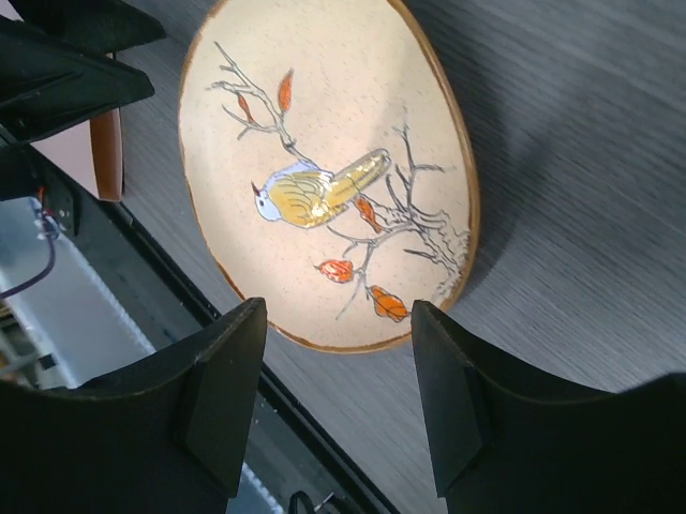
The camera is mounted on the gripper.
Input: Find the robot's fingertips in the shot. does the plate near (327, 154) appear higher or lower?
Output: Higher.
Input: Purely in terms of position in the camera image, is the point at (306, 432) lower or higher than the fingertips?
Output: Lower.
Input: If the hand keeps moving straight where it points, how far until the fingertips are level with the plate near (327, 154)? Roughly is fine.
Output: 4 in.
